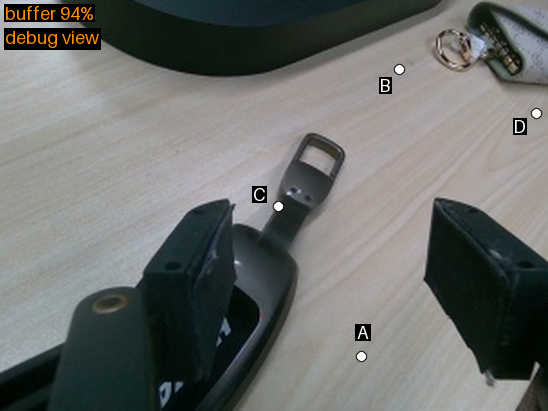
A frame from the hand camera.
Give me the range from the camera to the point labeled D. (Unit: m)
0.248 m.

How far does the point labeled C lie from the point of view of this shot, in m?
0.154 m.

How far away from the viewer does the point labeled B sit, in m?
0.232 m.

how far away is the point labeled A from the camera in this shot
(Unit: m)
0.143 m.

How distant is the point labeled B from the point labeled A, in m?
0.170 m.

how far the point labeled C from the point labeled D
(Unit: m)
0.205 m.

